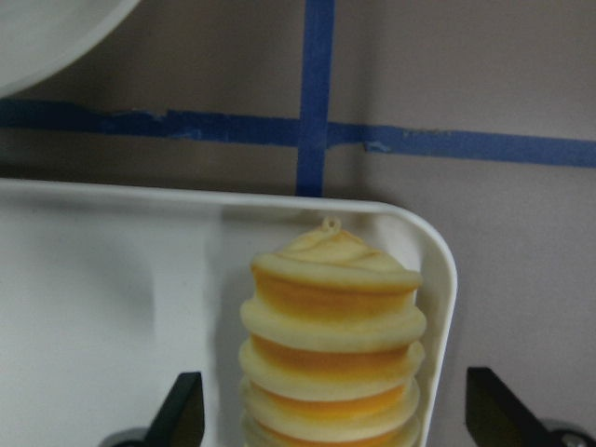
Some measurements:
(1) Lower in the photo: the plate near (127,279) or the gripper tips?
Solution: the gripper tips
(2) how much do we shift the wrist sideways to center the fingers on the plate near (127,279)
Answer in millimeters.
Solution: 79 mm to the left
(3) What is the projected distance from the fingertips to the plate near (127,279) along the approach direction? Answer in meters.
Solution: 0.012 m
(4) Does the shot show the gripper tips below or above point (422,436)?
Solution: above
